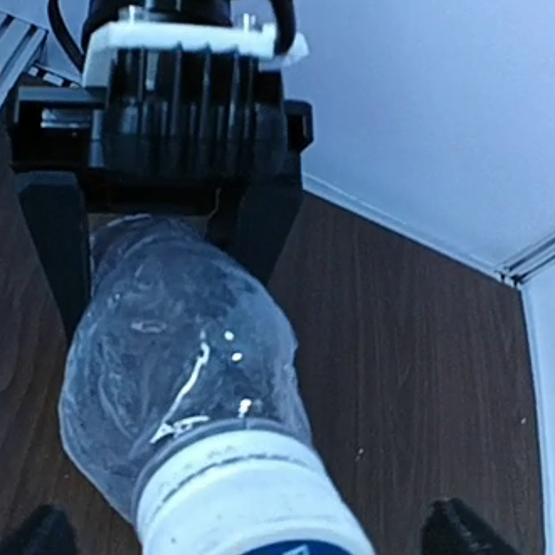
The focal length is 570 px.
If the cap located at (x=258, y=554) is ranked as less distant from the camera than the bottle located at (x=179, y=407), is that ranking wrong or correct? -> Correct.
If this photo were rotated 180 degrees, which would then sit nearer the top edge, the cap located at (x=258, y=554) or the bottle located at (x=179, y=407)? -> The cap.
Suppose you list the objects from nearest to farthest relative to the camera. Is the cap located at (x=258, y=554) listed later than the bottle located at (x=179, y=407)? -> No.
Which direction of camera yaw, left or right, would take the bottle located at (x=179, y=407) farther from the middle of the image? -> Right.
